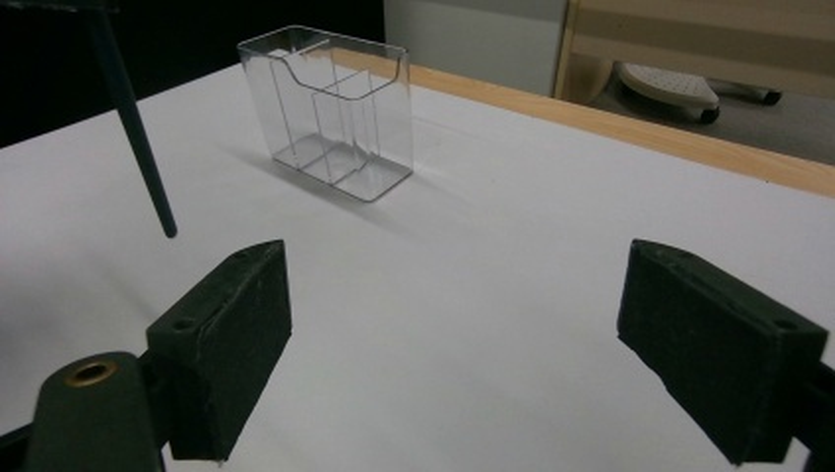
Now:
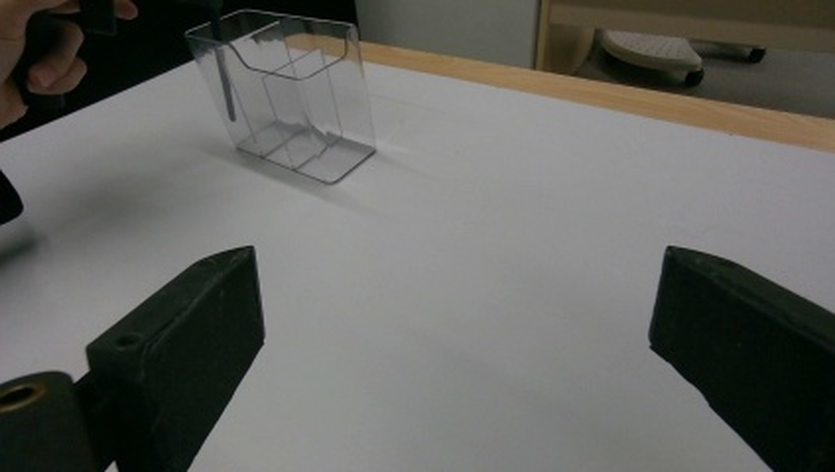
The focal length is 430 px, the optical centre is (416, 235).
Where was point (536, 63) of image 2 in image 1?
[555, 91]
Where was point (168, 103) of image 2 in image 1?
[205, 107]
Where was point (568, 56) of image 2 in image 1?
[586, 85]
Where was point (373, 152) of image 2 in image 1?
[410, 173]
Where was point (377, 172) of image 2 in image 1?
[413, 193]
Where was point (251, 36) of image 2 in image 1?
[301, 52]
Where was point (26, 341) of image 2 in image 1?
[66, 336]
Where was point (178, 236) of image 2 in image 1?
[215, 242]
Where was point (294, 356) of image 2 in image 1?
[332, 373]
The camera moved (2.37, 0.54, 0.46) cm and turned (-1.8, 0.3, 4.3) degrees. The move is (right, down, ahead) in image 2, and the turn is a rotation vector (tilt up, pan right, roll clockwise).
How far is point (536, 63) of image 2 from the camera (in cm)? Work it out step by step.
Same point in image 1: (555, 91)
Lens distortion: small
Without the rotation = (555, 91) rotated by (1.8, -0.3, -4.3) degrees = (542, 66)
Parallax in x = 542 - 536 = 6 px, too small to triangulate
Depth by eye ≈ 142.9 cm
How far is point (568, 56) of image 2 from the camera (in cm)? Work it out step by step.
Same point in image 1: (586, 85)
Lens distortion: small
Without the rotation = (586, 85) rotated by (1.8, -0.3, -4.3) degrees = (573, 58)
Parallax in x = 573 - 568 = 5 px, too small to triangulate
Depth by eye ≈ 160.4 cm
